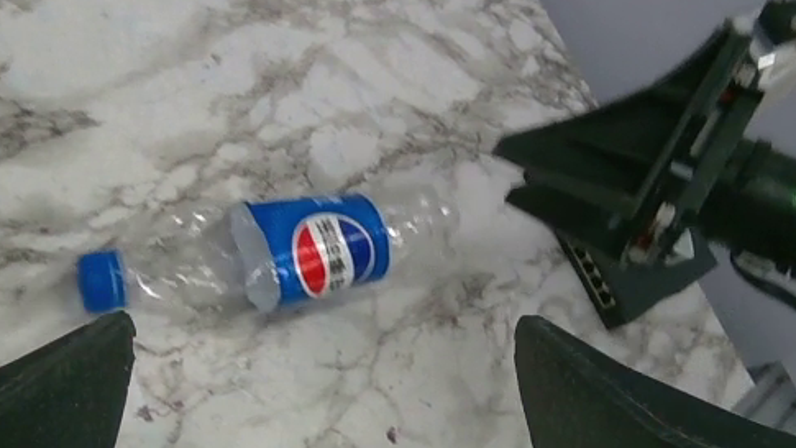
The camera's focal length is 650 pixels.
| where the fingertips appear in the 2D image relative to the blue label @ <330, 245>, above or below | below |
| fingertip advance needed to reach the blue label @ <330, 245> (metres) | 0.153 |
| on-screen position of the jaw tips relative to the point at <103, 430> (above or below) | above |
